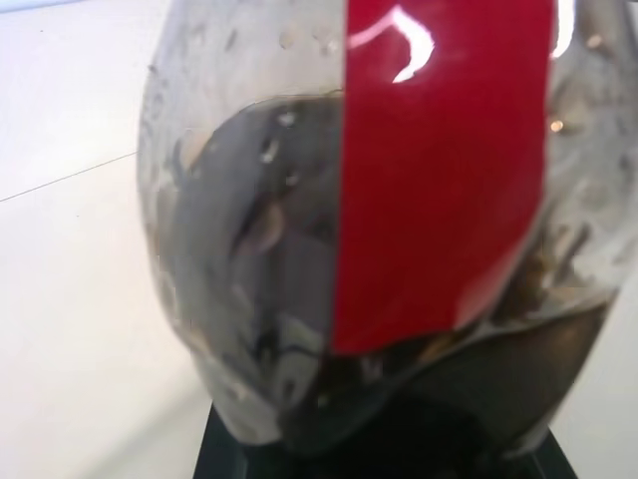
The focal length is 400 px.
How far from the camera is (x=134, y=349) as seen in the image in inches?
6.38

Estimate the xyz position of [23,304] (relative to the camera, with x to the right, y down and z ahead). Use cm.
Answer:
(-13.4, 2.9, 17.5)

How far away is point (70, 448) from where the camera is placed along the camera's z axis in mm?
136

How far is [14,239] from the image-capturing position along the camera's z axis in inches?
8.04

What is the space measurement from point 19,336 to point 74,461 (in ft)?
0.208

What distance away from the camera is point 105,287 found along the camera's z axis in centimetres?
18.3

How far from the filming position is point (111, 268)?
0.191m

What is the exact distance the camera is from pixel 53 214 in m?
0.219

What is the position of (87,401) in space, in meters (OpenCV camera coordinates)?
(-0.088, 0.061, 0.147)

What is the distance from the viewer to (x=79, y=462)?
13.4cm

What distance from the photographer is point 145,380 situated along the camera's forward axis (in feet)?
0.505

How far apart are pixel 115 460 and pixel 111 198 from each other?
0.488 ft
